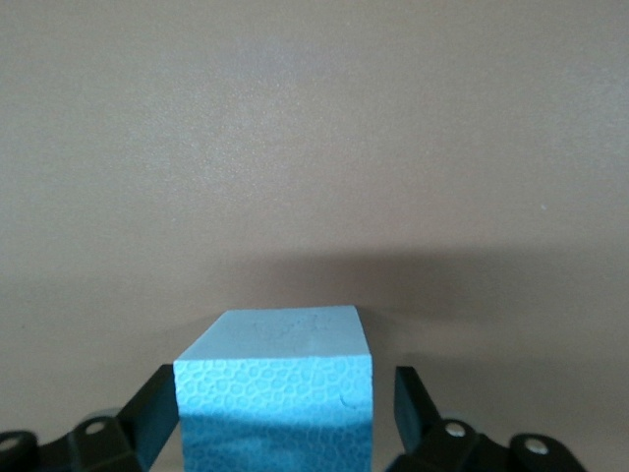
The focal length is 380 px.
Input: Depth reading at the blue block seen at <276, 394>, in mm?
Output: Around 110 mm
